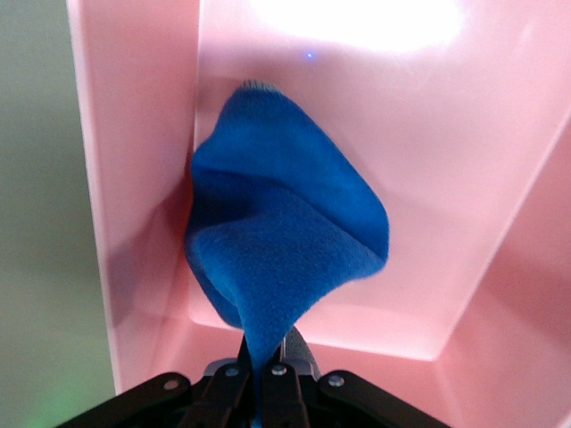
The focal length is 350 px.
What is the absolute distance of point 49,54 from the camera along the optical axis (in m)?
0.20

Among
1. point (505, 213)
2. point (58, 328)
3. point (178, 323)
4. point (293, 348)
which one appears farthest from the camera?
point (58, 328)

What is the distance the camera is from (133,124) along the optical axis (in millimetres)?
148

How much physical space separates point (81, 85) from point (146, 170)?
57 millimetres

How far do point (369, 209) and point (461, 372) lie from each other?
16.2cm

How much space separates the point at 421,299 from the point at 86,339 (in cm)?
30.3

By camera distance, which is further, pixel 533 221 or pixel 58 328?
pixel 58 328

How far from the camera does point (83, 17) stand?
107 mm

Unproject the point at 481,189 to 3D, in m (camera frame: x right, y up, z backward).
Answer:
(0.128, 0.017, -0.227)

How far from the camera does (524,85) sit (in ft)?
0.64

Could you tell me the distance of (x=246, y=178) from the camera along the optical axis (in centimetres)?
19.2

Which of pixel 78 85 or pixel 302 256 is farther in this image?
pixel 302 256

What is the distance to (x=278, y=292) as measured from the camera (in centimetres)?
13.6

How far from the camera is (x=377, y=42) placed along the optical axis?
0.621ft

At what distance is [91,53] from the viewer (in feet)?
0.37

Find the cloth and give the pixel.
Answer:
(280, 233)

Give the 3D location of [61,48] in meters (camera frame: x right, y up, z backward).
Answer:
(-0.134, 0.099, -0.202)

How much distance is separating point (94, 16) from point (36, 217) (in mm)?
207
